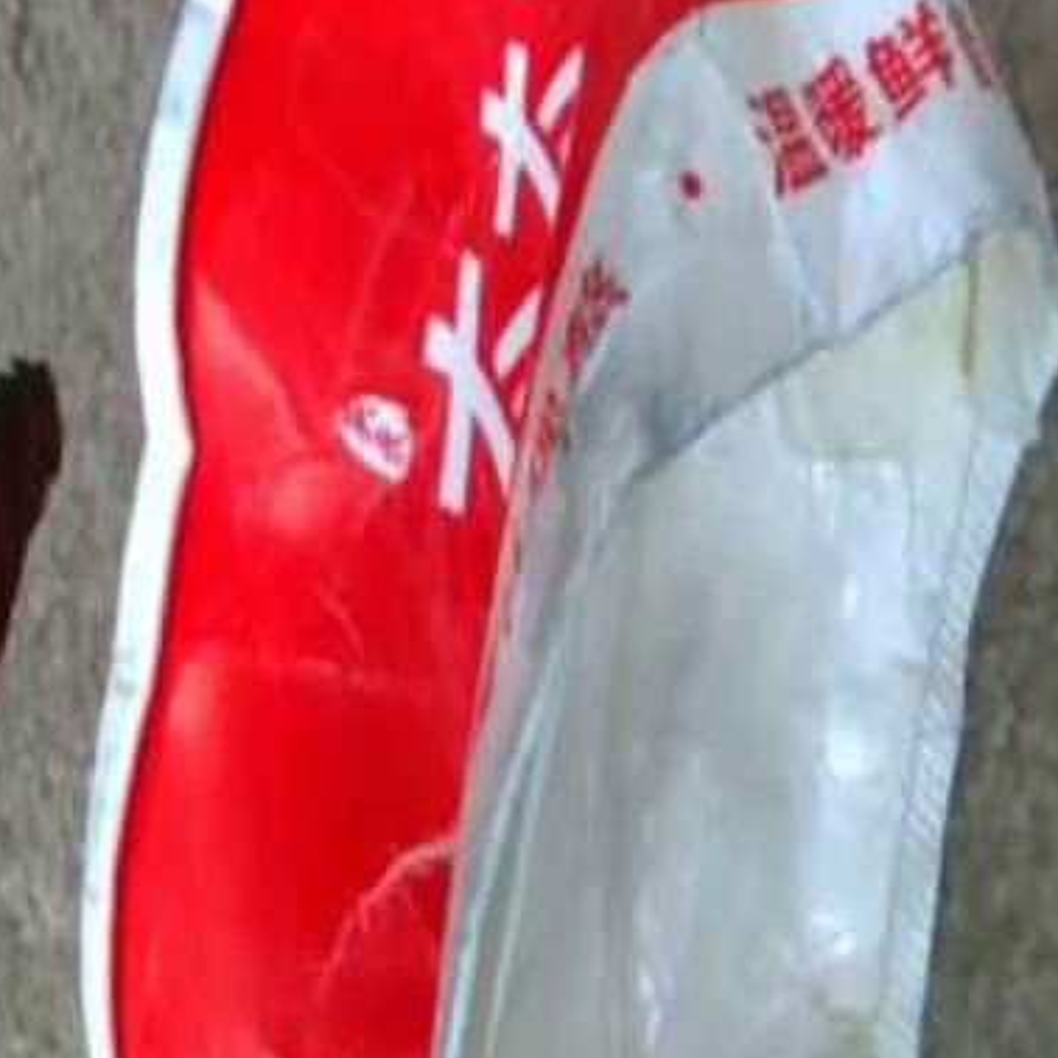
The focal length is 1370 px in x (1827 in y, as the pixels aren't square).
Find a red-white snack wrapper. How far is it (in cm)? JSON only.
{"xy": [605, 314], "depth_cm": 10.0}
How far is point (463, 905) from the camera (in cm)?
10.9
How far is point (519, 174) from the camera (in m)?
0.15
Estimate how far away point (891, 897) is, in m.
0.15
